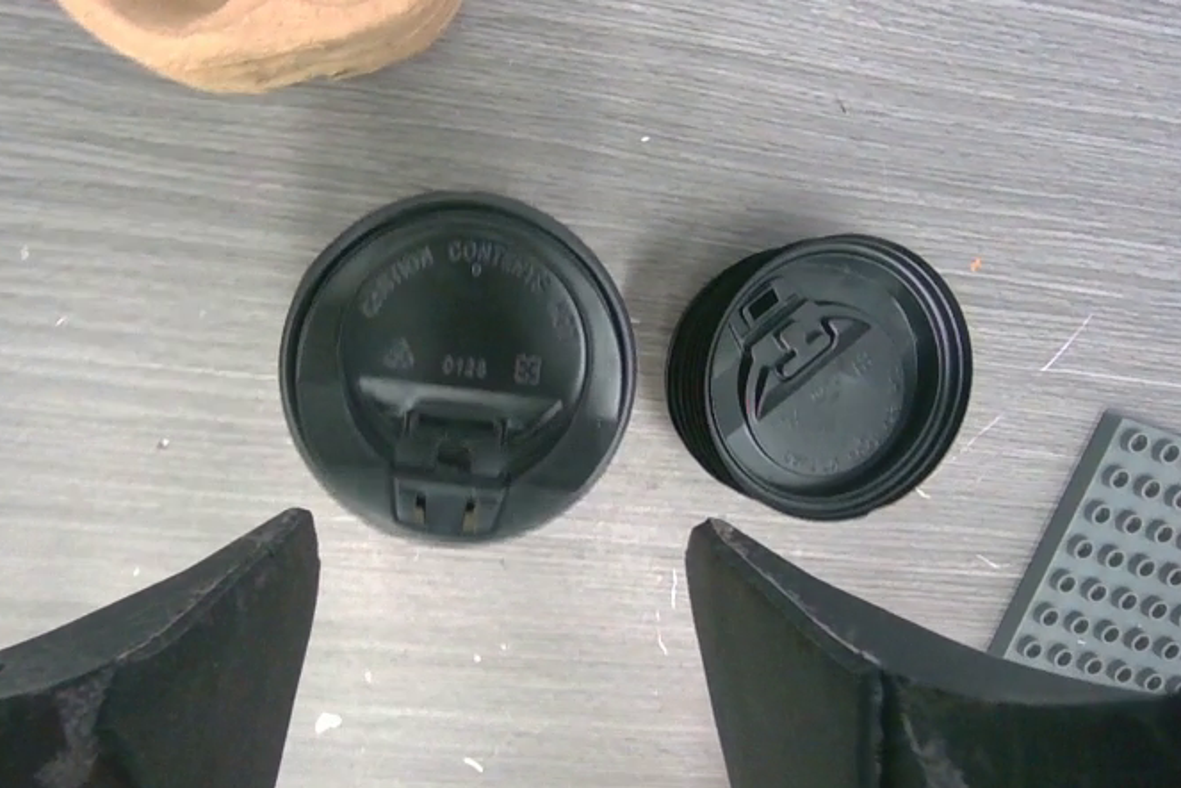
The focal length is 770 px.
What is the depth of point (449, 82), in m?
0.262
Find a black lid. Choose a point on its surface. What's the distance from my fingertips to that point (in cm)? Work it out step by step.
Where the fingertips would meet: at (500, 531), depth ≈ 14.9 cm
Black lid: at (460, 352), depth ≈ 18.3 cm
Ahead = object depth - fingertip depth = 18.3 - 14.9 = 3.4 cm
Right of the fingertips ≈ -1.0 cm
Down from the fingertips ≈ -3.8 cm
Straight-line distance = √(ahead² + right² + down²) = √(3.4² + (-1.0)² + (-3.8)²) = 5.2 cm
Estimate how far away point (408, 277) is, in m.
0.177
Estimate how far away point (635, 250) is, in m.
0.282
